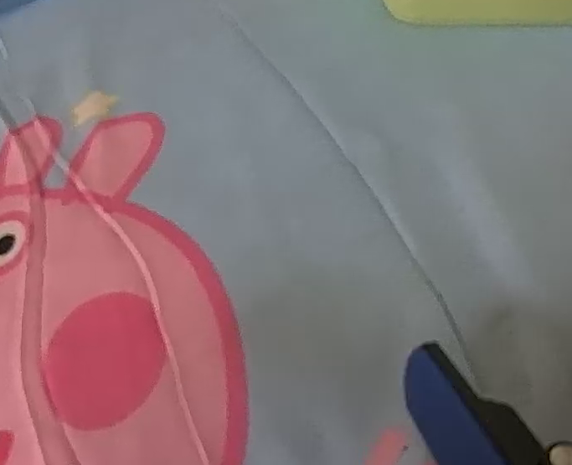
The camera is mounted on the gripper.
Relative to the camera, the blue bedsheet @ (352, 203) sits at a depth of 186 millimetres.
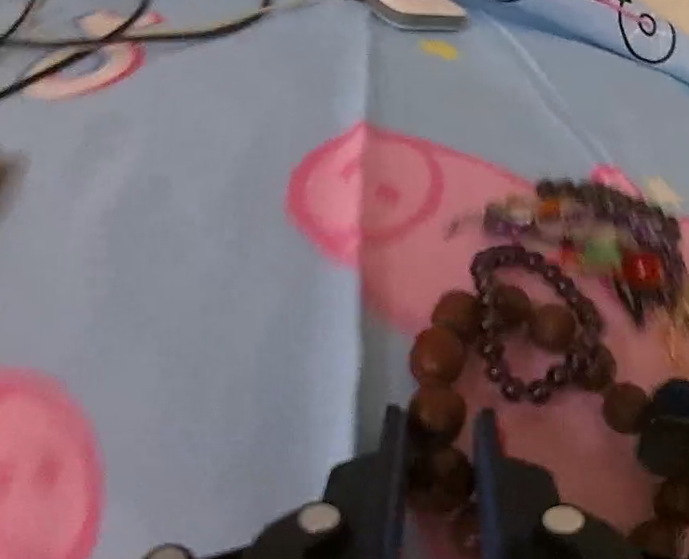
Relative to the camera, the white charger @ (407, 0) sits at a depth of 292 millimetres.
